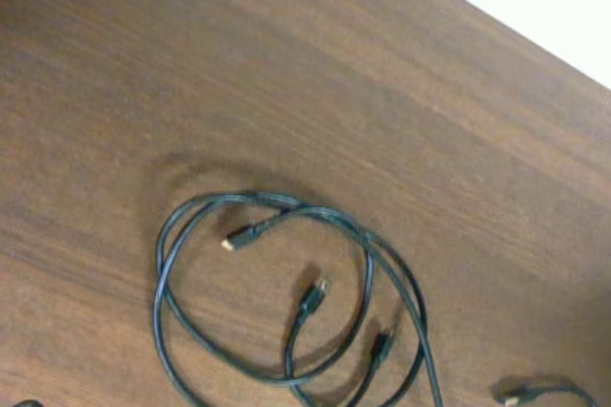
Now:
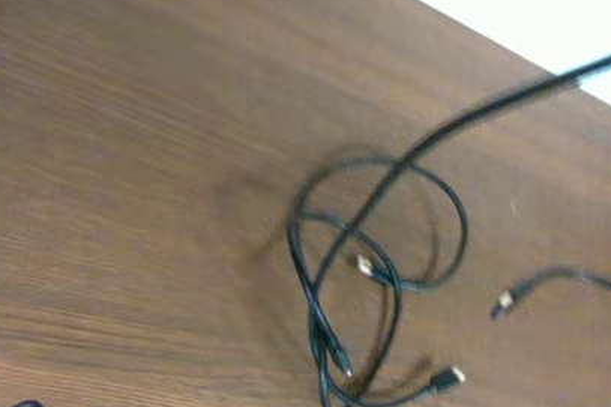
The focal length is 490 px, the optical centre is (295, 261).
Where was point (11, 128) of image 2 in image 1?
[162, 126]
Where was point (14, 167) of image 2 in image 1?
[160, 159]
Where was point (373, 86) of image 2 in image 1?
[484, 123]
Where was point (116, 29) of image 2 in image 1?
[259, 50]
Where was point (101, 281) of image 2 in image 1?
[219, 269]
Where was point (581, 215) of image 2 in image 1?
out of view
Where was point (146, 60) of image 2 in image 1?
[281, 79]
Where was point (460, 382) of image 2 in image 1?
out of view
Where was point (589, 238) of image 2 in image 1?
out of view
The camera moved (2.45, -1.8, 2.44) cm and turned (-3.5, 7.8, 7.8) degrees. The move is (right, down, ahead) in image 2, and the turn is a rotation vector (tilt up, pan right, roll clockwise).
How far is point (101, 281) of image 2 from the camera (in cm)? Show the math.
In image 1: (219, 269)
Lens distortion: small
Corrected for the turn = (219, 269) rotated by (3.5, -7.8, -7.8) degrees = (149, 254)
Parallax in x = 149 - 101 = 48 px
Pixels from centre = 149 - 295 = -146 px
Depth = (focal length * move right - pixels from centre * move ahead) / parallax = (490 * 2.45 - (-146) * 2.44) / 48 = (1200.5 - (-356.24)) / 48 = 1556.74 / 48 = 32.4 cm
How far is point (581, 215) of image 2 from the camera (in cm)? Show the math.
In image 1: out of view, so can't triangulate
Depth by eye: about 53.7 cm
